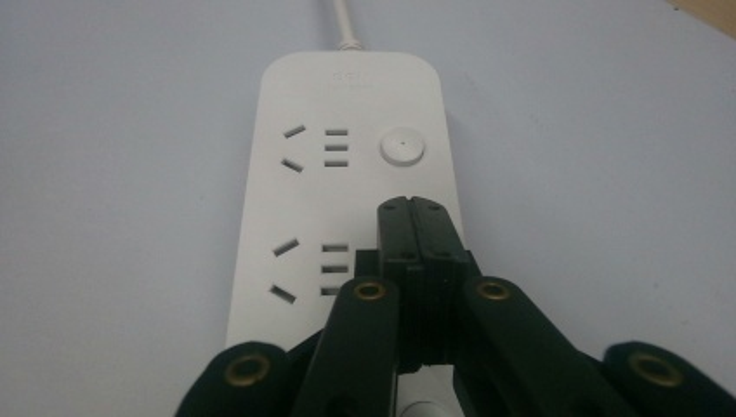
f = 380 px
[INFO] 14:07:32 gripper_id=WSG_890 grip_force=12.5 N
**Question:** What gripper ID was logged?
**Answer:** WSG_890

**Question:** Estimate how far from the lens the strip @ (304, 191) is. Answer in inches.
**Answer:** 4.7

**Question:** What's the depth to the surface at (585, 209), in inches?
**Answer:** 6.1

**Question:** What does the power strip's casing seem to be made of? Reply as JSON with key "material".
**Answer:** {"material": "plastic"}

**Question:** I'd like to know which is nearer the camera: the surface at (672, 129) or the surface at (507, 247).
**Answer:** surface at (507, 247)

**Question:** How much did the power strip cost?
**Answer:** Can't tell from the photo.

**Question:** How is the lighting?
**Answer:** Rather dim

